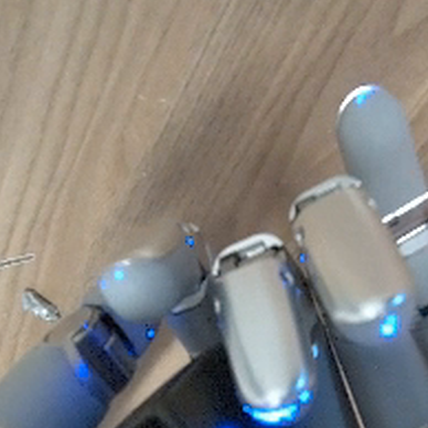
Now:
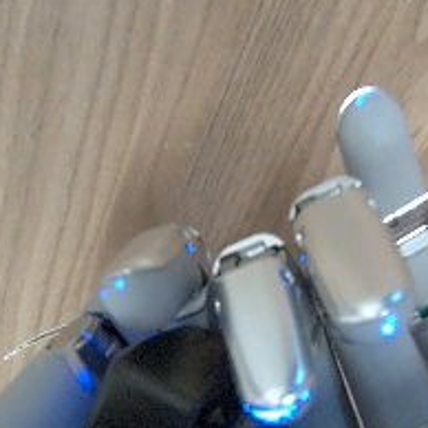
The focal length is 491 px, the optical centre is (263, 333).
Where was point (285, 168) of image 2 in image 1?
[257, 137]
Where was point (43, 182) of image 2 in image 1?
[17, 113]
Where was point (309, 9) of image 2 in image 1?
out of view
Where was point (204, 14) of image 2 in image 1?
out of view
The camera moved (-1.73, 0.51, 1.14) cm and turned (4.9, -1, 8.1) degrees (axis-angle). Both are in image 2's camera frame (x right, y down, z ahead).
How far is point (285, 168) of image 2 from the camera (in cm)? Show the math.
In image 1: (257, 137)
Lens distortion: small, but non-square pixels can throw off triangulation
Estimated depth ≈ 19.9 cm
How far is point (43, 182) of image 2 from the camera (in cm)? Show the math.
In image 1: (17, 113)
Lens distortion: small, but non-square pixels can throw off triangulation
Estimated depth ≈ 18.7 cm
